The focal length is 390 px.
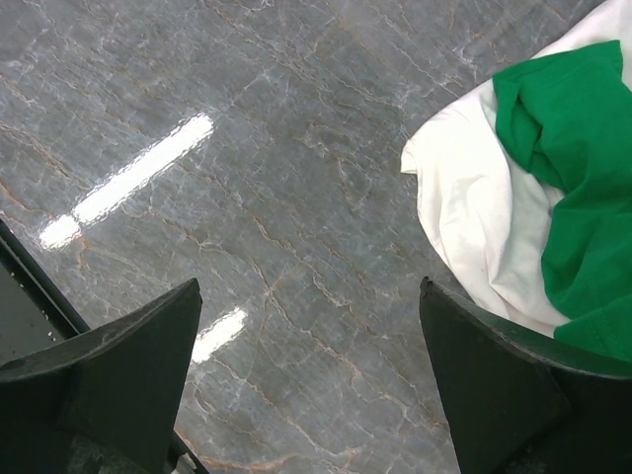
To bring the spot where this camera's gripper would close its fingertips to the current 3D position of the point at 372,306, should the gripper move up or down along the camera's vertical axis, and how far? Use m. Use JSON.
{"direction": "down", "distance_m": 0.040}

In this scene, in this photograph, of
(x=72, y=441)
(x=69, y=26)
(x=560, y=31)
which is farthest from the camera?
(x=560, y=31)

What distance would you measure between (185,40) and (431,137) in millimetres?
221

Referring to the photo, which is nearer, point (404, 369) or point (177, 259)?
point (177, 259)

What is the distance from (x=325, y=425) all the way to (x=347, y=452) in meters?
0.034

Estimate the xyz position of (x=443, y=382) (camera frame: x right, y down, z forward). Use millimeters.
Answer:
(42, 47, 124)

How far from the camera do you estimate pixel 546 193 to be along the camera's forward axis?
1.127 feet

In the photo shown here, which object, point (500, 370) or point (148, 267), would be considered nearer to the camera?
point (500, 370)

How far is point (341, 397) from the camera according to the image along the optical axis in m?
0.345

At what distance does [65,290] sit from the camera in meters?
0.319

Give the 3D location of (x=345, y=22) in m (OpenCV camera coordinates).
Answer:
(0.027, -0.186, 0.330)

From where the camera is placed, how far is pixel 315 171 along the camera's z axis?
33.4 centimetres

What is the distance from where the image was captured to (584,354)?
0.081 m

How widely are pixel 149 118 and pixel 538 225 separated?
1.135ft

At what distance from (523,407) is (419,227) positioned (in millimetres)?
276

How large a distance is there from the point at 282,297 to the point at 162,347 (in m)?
0.226

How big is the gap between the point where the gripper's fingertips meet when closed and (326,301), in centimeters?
19.4

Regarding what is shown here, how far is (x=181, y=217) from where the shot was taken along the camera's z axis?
325 millimetres

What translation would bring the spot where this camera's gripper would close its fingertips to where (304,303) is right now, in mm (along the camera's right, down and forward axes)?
(-6, 37, 189)

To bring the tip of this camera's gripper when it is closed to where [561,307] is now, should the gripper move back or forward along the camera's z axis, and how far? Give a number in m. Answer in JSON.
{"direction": "forward", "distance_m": 0.098}

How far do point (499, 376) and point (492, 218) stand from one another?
0.836 feet

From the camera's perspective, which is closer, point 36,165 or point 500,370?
point 500,370

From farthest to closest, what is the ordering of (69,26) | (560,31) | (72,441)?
(560,31) > (69,26) > (72,441)

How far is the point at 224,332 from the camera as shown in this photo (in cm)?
33.3

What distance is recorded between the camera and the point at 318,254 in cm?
33.7

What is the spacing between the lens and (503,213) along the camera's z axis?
12.26 inches

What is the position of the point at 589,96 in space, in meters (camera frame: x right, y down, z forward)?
(0.217, -0.112, 0.301)
